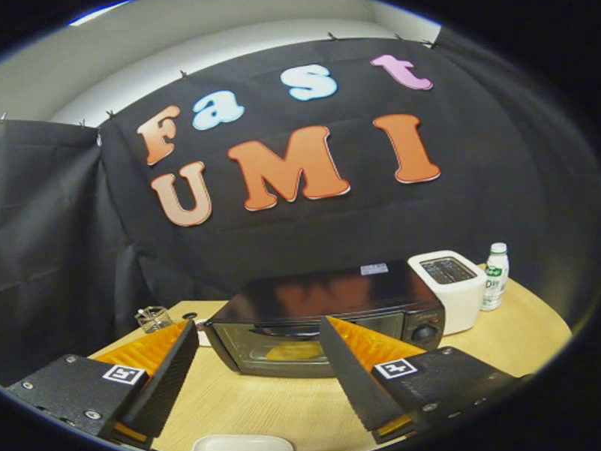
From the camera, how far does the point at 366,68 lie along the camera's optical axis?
0.68m

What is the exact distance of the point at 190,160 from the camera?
88.6cm

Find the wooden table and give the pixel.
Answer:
(249, 407)

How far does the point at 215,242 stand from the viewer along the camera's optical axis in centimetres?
95.7

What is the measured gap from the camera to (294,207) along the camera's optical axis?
856mm

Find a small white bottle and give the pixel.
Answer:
[495,276]

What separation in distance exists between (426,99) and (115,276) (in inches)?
61.99

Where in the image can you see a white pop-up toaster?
[449,288]

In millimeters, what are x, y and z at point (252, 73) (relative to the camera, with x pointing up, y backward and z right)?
(677, -761, -148)

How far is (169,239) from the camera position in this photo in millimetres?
1005

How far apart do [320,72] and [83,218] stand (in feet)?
3.93

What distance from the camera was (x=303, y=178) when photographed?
82.6cm

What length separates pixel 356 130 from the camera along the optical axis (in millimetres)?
748

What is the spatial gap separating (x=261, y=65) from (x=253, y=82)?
9.4cm

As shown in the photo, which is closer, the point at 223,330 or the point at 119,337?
the point at 223,330

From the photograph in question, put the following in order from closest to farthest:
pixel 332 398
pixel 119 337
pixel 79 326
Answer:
pixel 332 398, pixel 79 326, pixel 119 337

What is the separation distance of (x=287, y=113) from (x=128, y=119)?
0.81 metres

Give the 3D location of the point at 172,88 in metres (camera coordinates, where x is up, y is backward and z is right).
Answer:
(0.721, -0.821, -0.523)

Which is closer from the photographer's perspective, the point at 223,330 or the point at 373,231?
the point at 223,330

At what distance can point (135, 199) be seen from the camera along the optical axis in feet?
3.16
